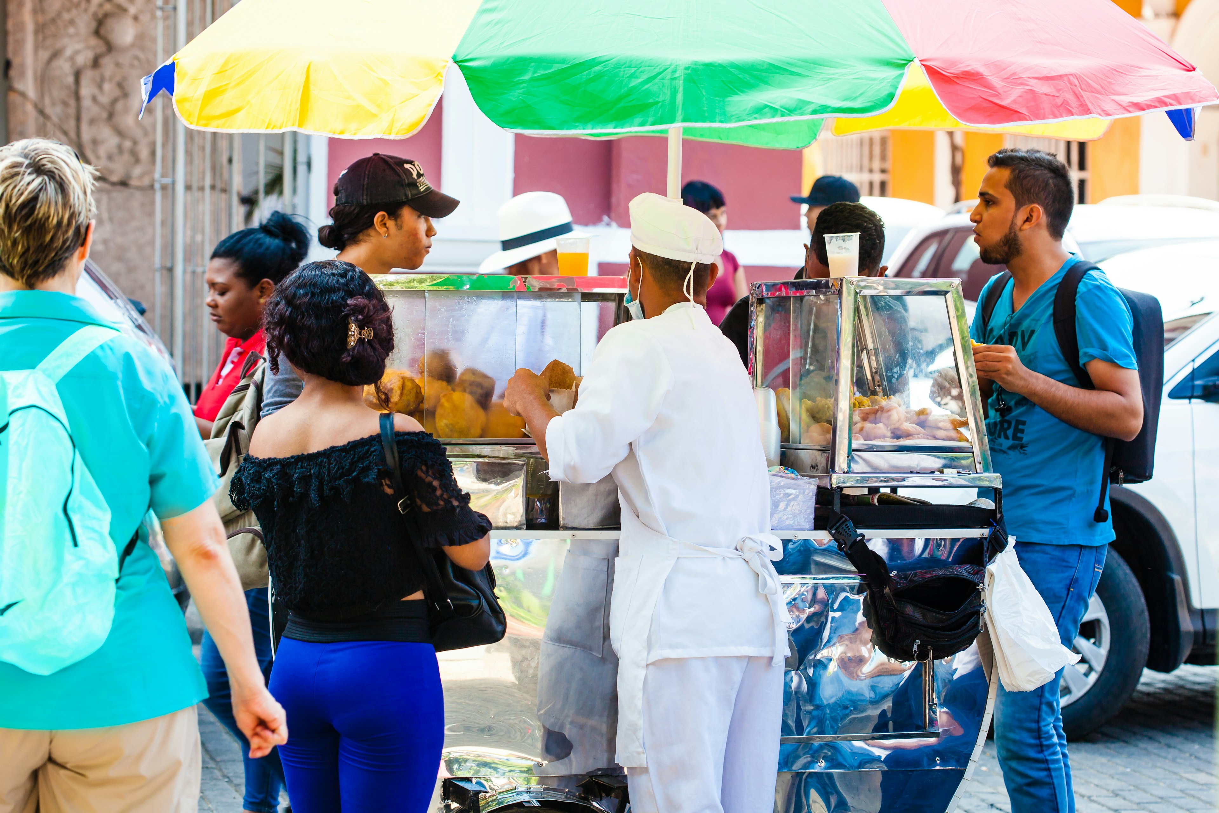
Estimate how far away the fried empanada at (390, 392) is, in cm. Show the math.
Edges: (363, 394), (423, 394)
Physical size ≈ 16.7 cm
Size in pixels = 423 − 363 = 60 px
Focal length ≈ 2210 px
Distance = focal length × physical size / size in pixels = 2210 × 16.7 / 60 = 615.1 cm
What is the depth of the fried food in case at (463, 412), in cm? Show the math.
Edges: (435, 415), (486, 415)
Physical size ≈ 14.2 cm
Size in pixels = 486 − 435 = 51 px
Distance = focal length × physical size / size in pixels = 2210 × 14.2 / 51 = 615.3 cm
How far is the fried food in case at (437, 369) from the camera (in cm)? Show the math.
Edges: (418, 366), (456, 367)
Physical size ≈ 10.7 cm
Size in pixels = √((456 − 418)² + (367 − 366)²) = 38 px
Distance = focal length × physical size / size in pixels = 2210 × 10.7 / 38 = 622.3 cm
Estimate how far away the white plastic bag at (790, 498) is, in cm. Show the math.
Edges: (787, 467), (787, 530)
Physical size ≈ 17.0 cm
Size in pixels = 530 − 467 = 63 px
Distance = focal length × physical size / size in pixels = 2210 × 17.0 / 63 = 596.3 cm
